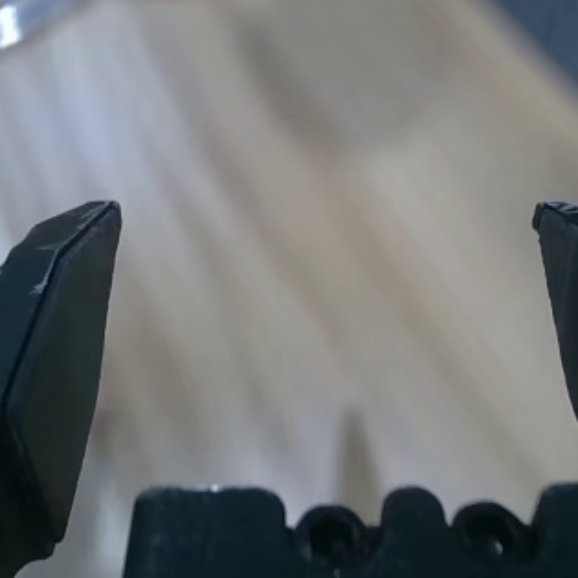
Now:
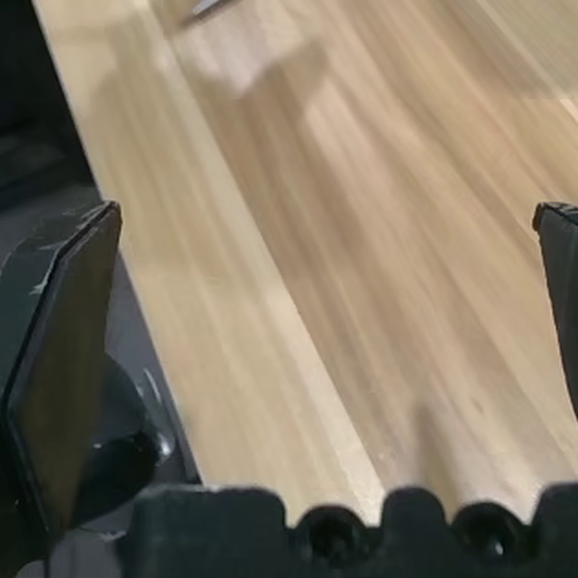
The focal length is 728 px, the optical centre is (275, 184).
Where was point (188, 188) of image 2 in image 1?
out of view
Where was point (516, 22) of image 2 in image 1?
[328, 81]
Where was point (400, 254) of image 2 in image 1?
[195, 335]
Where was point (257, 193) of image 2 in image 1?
hidden
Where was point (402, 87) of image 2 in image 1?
[206, 144]
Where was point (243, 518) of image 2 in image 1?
on the gripper
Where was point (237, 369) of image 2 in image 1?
out of view
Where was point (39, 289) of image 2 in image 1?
on the gripper
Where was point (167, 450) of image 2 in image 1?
out of view
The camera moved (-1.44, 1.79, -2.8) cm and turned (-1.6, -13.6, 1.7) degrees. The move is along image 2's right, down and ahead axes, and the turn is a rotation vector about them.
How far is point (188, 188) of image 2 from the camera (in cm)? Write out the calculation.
Same point in image 1: out of view, so can't triangulate
Estimated depth ≈ 30.0 cm
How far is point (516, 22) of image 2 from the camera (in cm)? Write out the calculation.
Same point in image 1: (328, 81)
Lens distortion: small
With the camera's turn undone = (328, 81) rotated by (1.6, 13.6, -1.7) degrees = (505, 50)
Shift in y = 50 − 22 = 28 px
Pixels from centre = 50 − 184 = -134 px
Depth = (focal length × move down − pixels from centre × move ahead) / shift = (728 × 1.79 − (-134) × (-2.8)) / 28 = (1303.12 − 375.2) / 28 = 927.92 / 28 = 33.1 cm
